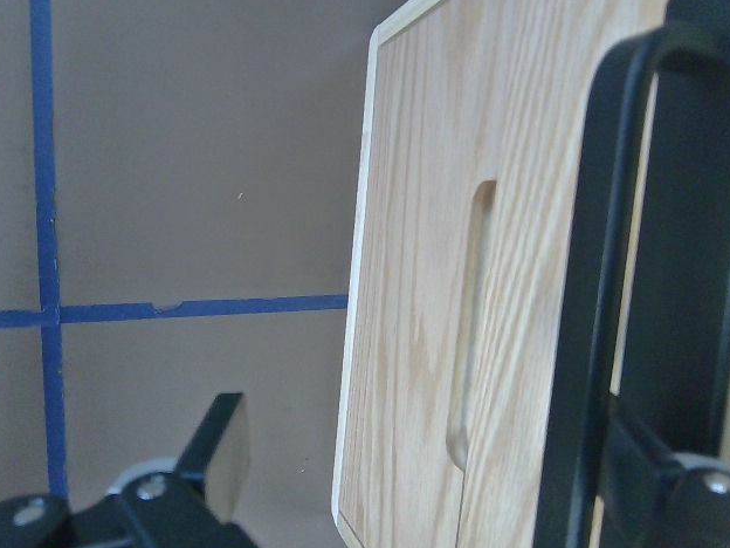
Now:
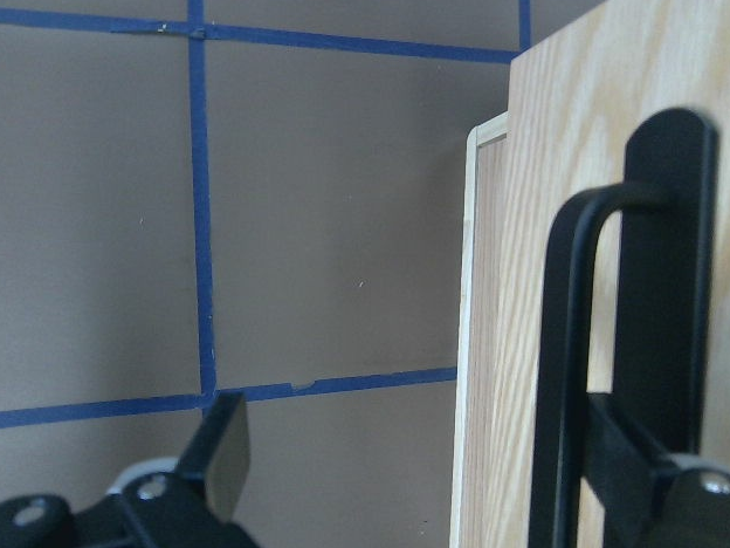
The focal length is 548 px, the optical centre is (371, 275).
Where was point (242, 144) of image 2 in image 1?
[95, 16]
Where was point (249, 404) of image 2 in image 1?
[100, 324]
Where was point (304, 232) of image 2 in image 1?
[172, 129]
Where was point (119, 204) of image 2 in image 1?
out of view
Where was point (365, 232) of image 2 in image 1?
[246, 136]
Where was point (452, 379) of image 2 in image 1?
[341, 308]
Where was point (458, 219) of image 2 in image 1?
[354, 131]
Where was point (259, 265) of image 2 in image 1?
[115, 163]
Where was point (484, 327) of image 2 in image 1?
[374, 247]
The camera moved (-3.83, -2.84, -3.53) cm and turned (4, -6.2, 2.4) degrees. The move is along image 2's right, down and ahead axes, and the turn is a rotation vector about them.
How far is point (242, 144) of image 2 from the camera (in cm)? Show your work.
Match in image 1: (95, 16)
Lens distortion: small
With the camera's turn undone = (95, 16) rotated by (-4, 6.2, -2.4) degrees = (163, 82)
Shift in x = 163 - 242 = -79 px
Pixels from centre = 163 - 371 = -208 px
Depth = (focal length * move right - pixels from centre * move ahead) / shift = (548 * (-3.83) - (-208) * (-3.53)) / (-79) = (-2098.84 - 734.24) / (-79) = -2833.08 / (-79) = 35.9 cm
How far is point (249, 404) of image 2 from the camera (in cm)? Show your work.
Match in image 1: (100, 324)
Lens distortion: small
With the camera's turn undone = (100, 324) rotated by (-4, 6.2, -2.4) degrees = (171, 369)
Shift in x = 171 - 249 = -78 px
Pixels from centre = 171 - 371 = -200 px
Depth = (focal length * move right - pixels from centre * move ahead) / shift = (548 * (-3.83) - (-200) * (-3.53)) / (-78) = (-2098.84 - 706) / (-78) = -2804.84 / (-78) = 36.0 cm
